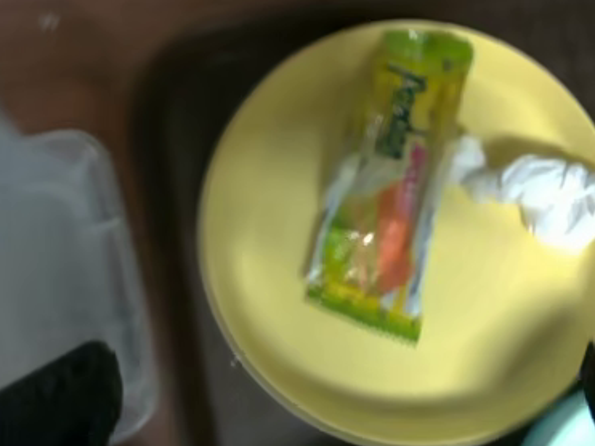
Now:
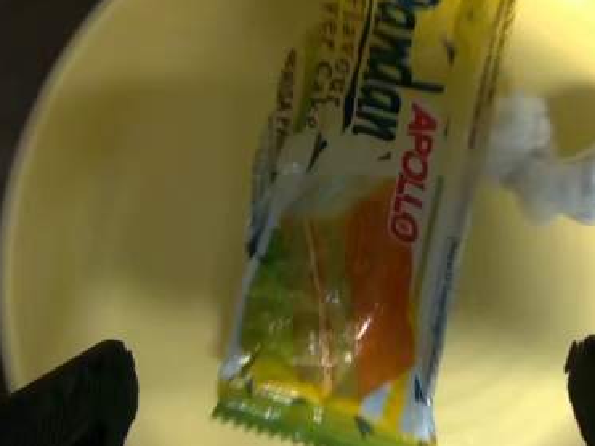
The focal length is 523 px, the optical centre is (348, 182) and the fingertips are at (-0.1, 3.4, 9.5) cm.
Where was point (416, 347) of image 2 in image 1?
[411, 268]
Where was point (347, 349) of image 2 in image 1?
[375, 268]
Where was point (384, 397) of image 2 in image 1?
[394, 295]
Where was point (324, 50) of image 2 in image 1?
[368, 112]
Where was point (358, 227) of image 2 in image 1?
[382, 203]
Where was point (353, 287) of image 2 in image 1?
[379, 234]
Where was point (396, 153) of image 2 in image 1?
[403, 166]
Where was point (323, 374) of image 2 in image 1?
[362, 282]
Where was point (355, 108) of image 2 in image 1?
[382, 142]
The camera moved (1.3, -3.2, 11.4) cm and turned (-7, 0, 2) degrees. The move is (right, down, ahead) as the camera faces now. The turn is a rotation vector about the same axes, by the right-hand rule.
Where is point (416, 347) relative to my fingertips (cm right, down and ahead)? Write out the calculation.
Same point in image 1: (411, 268)
Lens distortion: small
With the camera's turn undone = (411, 268) rotated by (7, 0, -2) degrees = (412, 201)
Disparity in y = 201 − 347 = -146 px
Pixels from centre = 201 − 182 = 19 px
Depth = (focal length × move down − pixels from centre × move ahead) ÷ disparity = (523 × (-3.2) − 19 × 11.4) ÷ (-146) = (-1673.6 − 216.6) ÷ (-146) = -1890.2 ÷ (-146) = 12.9 cm
Right of the camera = (x − centre x) × depth ÷ focal length = (416 − 348) × 12.9 ÷ 523 = 1.7 cm
Down from the camera = (y − centre y) × depth ÷ focal length = (347 − 182) × 12.9 ÷ 523 = 4.1 cm
From the fingertips = (right, down, depth) − fingertips = (1.7, 4.1, 12.9) − (-0.1, 3.4, 9.5) = (1.8, 0.7, 3.4) cm
Between the fingers? no
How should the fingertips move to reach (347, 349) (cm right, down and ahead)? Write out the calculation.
Same point in image 1: (375, 268)
Lens distortion: small
With the camera's turn undone = (375, 268) rotated by (7, 0, -2) degrees = (377, 202)
Disparity in y = 202 − 349 = -147 px
Pixels from centre = 202 − 182 = 20 px
Depth = (focal length × move down − pixels from centre × move ahead) ÷ disparity = (523 × (-3.2) − 20 × 11.4) ÷ (-147) = (-1673.6 − 228) ÷ (-147) = -1901.6 ÷ (-147) = 12.9 cm
Right of the camera = (x − centre x) × depth ÷ focal length = (347 − 348) × 12.9 ÷ 523 = 0.0 cm
Down from the camera = (y − centre y) × depth ÷ focal length = (349 − 182) × 12.9 ÷ 523 = 4.1 cm
From the fingertips = (right, down, depth) − fingertips = (0.0, 4.1, 12.9) − (-0.1, 3.4, 9.5) = (0.1, 0.7, 3.4) cm
Between the fingers? no
